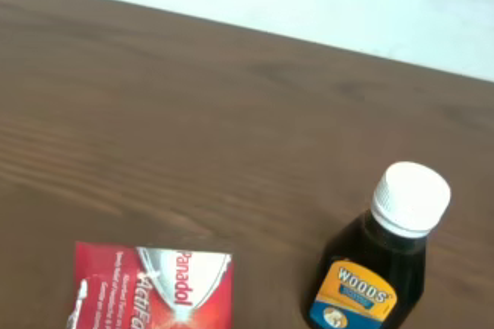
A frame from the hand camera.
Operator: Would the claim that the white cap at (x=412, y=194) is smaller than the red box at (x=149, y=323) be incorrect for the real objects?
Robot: no
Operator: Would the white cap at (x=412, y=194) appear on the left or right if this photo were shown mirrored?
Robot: left
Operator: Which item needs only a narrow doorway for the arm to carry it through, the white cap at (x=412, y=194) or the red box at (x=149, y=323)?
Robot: the white cap
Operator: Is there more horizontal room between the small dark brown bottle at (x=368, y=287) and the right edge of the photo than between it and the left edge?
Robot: no
